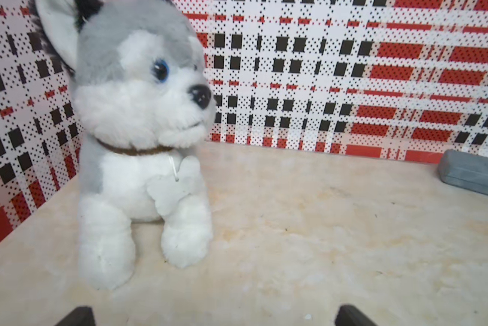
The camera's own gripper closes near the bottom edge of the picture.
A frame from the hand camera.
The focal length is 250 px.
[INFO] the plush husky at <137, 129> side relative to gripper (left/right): left
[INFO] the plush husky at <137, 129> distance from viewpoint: 18.3 cm
